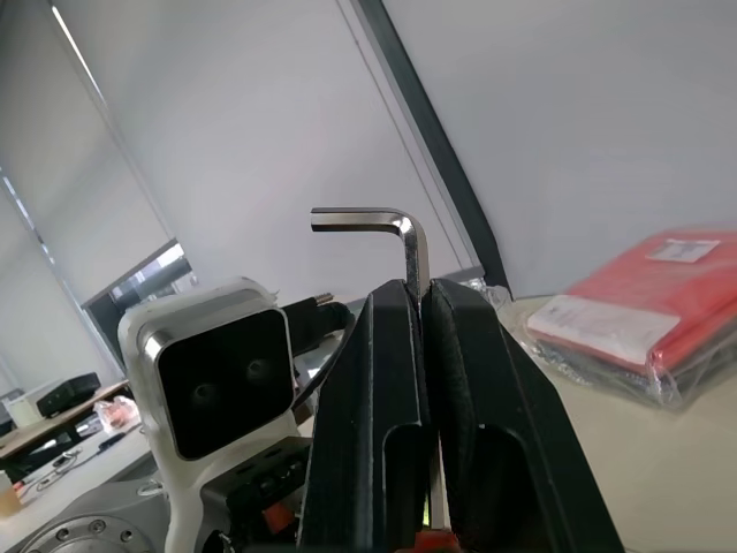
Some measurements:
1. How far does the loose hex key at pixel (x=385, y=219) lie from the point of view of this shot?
Roughly 9.6 centimetres from the viewpoint.
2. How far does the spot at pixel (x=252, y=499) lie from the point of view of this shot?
Roughly 12.9 centimetres from the viewpoint.
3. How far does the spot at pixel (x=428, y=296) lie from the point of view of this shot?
Roughly 8.9 centimetres from the viewpoint.
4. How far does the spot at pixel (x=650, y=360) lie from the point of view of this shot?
Roughly 34.1 centimetres from the viewpoint.
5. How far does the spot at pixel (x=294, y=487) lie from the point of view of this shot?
Roughly 13.6 centimetres from the viewpoint.
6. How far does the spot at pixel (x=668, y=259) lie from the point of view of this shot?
Roughly 44.8 centimetres from the viewpoint.
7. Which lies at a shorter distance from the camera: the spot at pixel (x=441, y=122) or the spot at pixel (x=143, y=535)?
The spot at pixel (x=143, y=535) is in front.
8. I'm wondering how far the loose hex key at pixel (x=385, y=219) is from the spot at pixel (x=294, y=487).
Around 8.9 centimetres.
